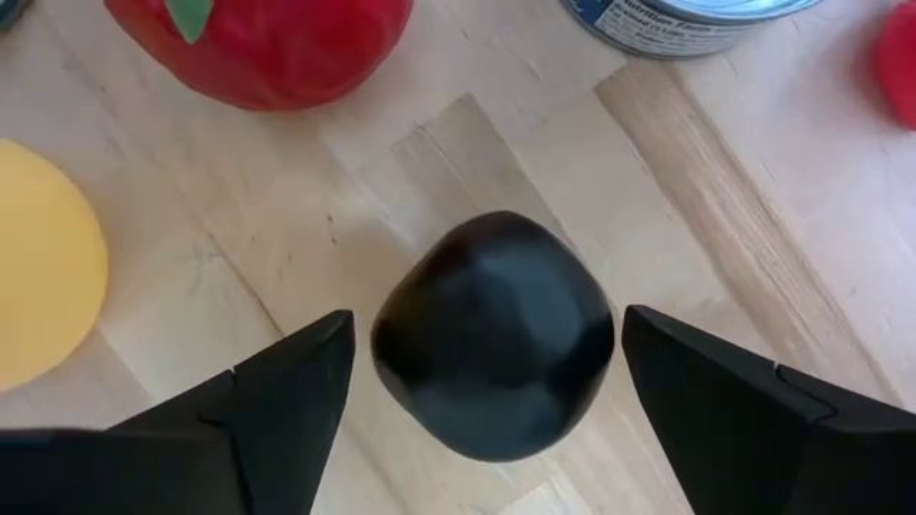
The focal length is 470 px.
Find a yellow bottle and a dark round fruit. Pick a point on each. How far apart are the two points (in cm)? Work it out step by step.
Yellow bottle: pixel (42, 265), depth ≈ 11.4 cm
Dark round fruit: pixel (493, 336), depth ≈ 9.1 cm
Offset across the image ≈ 11.0 cm
Depth offset = 11.4 - 9.1 = 2.3 cm
Total distance = sqrt(offset across the image^2 + depth offset^2) = sqrt(11.0^2 + 2.3^2) = 11.2 cm
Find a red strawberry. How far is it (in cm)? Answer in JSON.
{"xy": [265, 42], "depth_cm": 8.4}
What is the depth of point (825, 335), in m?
0.146
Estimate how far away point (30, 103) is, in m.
0.134
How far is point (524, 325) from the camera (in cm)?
9.1
